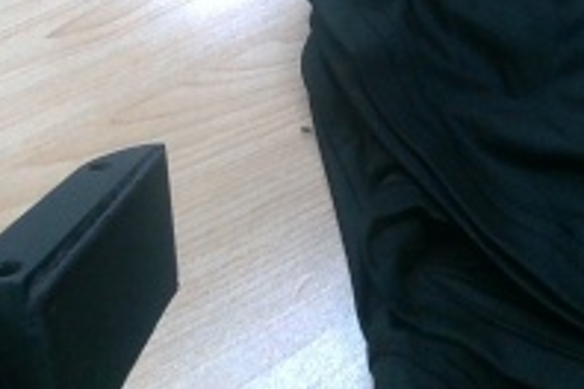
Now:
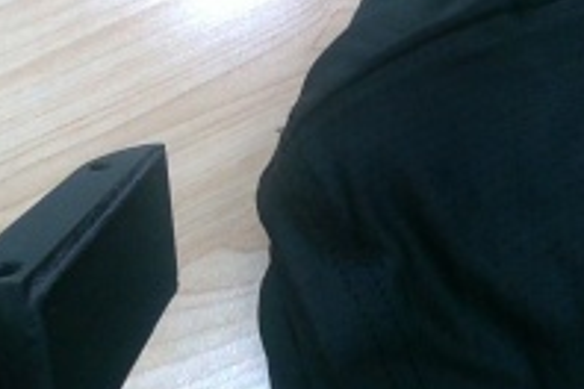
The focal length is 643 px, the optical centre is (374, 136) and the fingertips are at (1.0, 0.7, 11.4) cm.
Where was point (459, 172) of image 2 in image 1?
out of view
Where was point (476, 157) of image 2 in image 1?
out of view
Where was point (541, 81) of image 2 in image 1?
out of view
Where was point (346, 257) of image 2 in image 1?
[366, 7]
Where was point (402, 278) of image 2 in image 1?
[407, 17]
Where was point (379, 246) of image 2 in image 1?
out of view
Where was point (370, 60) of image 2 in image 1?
out of view
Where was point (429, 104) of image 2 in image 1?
out of view
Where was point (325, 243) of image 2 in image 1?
out of view
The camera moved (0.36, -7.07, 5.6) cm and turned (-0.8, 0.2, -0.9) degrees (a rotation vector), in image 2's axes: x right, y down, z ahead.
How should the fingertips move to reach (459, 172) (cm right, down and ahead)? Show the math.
Match in image 1: out of view, so can't triangulate
Estimated depth: about 14.8 cm
Right of the camera = (x - centre x) * depth / focal length = (459 - 374) * 14.8 / 643 = 2.0 cm
Down from the camera = (y - centre y) * depth / focal length = (172 - 136) * 14.8 / 643 = 0.8 cm
Offset = (right, down, depth) - fingertips = (2.0, 0.8, 14.8) - (1.0, 0.7, 11.4) = (1.0, 0.1, 3.4) cm
Between the fingers? no
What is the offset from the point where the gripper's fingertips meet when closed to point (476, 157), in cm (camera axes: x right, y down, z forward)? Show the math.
Match in image 1: out of view, so can't triangulate
Estimated depth: about 14.8 cm
Right of the camera = (x - centre x) * depth / focal length = (476 - 374) * 14.8 / 643 = 2.3 cm
Down from the camera = (y - centre y) * depth / focal length = (157 - 136) * 14.8 / 643 = 0.5 cm
Offset = (right, down, depth) - fingertips = (2.3, 0.5, 14.8) - (1.0, 0.7, 11.4) = (1.3, -0.2, 3.4) cm
Between the fingers? no
